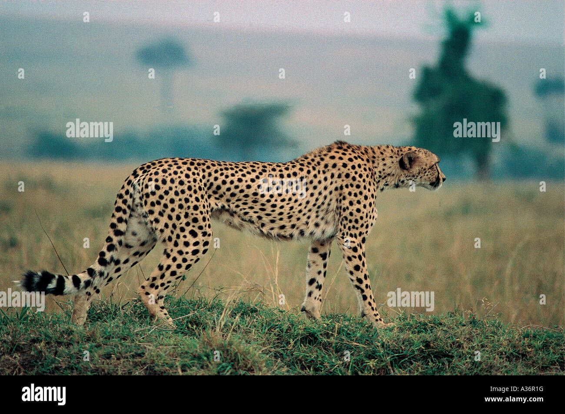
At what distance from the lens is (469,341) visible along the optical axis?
495cm

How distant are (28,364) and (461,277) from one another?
6.39 m

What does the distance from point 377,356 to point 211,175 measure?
197cm

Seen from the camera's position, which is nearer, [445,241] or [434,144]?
[445,241]

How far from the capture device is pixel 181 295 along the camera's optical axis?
18.8ft

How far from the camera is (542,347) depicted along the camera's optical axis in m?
5.11

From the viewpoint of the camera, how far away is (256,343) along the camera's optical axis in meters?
4.56

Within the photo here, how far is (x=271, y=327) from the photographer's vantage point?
491cm

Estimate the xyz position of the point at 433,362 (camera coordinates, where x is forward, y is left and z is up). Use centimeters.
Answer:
(470, -120, -124)

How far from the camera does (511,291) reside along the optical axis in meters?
8.13

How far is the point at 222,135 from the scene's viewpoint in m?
22.9

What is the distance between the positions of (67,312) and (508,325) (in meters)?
3.90

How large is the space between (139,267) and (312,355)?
105 inches

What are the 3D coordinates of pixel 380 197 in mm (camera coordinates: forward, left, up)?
(15758, -2613, 267)

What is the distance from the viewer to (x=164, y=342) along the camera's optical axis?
441cm

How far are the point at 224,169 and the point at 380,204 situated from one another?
10.3 meters

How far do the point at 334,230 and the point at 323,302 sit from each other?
75 cm

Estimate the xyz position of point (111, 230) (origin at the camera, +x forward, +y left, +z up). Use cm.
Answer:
(493, 143, -20)

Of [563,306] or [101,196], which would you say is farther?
[101,196]

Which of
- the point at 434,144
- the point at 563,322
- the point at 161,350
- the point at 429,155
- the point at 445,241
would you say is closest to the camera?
the point at 161,350

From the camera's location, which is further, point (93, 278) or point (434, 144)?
point (434, 144)

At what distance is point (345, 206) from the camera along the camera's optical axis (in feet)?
17.4

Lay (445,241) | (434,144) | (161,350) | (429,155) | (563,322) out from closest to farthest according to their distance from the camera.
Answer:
(161,350) < (429,155) < (563,322) < (445,241) < (434,144)
